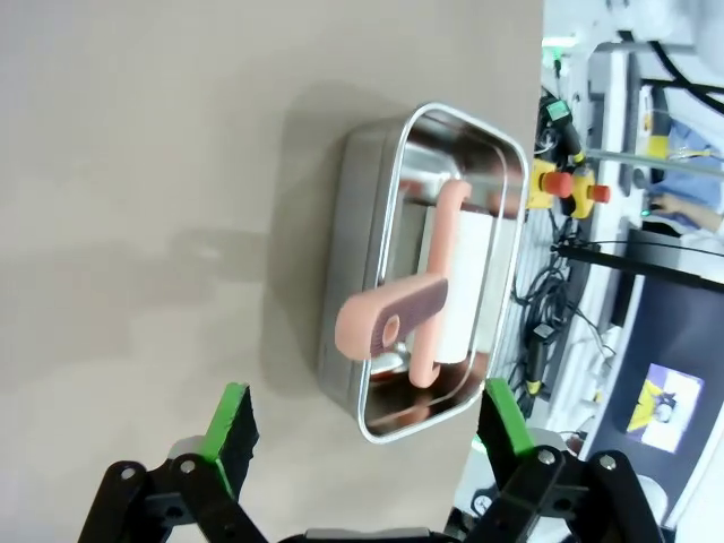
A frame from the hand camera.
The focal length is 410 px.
Nearer to camera: the pan at pixel (352, 260), or the spot at pixel (163, 234)?
=> the spot at pixel (163, 234)
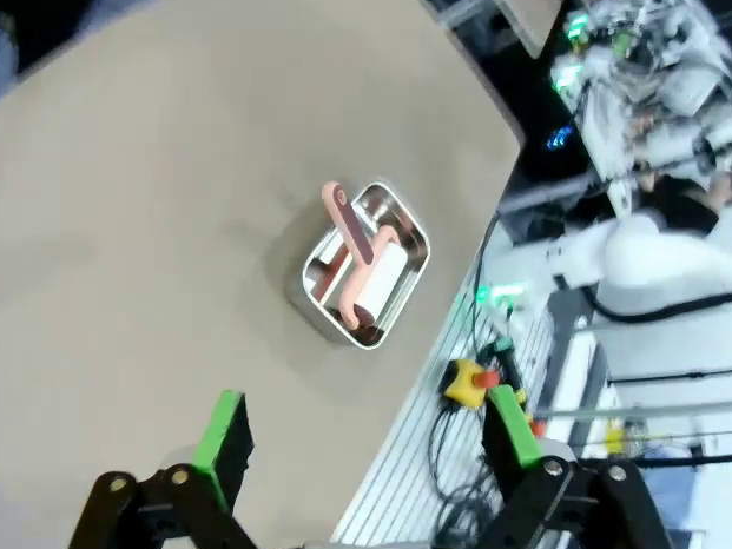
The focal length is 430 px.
Nearer to camera: the spot at pixel (114, 167), or the spot at pixel (401, 40)?
=> the spot at pixel (114, 167)
